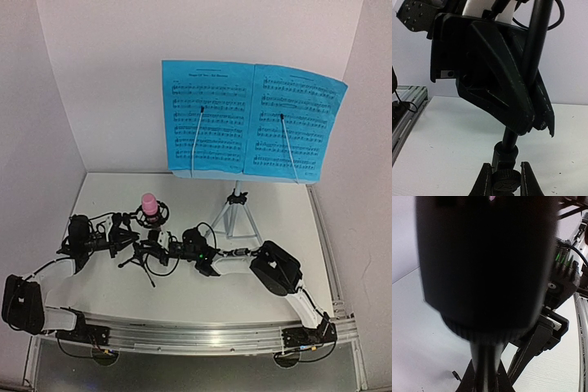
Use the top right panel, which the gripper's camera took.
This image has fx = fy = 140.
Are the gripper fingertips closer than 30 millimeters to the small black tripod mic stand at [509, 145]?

yes

